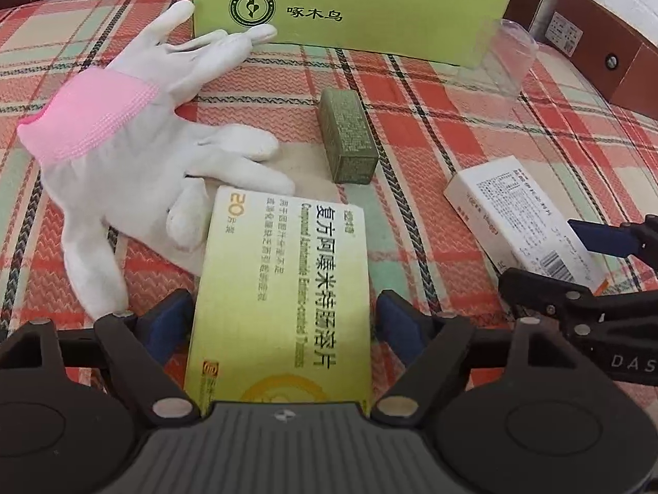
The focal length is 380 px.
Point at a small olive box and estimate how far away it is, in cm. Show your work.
Location: (349, 135)
Edges: (322, 142), (371, 130)
Size in pixels = √((371 − 322)² + (142 − 130)²) = 50 px
True size ≈ 3.0 cm
Distance = focal length × true size ÷ size in pixels = 380 × 3.0 ÷ 50 = 22.8 cm
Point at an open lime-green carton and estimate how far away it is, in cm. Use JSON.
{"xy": [340, 5], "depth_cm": 27.9}
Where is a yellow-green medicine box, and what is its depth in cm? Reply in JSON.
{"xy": [283, 297], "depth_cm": 13.2}
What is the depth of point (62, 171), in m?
0.150
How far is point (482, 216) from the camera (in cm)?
19.7
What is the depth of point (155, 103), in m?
0.190
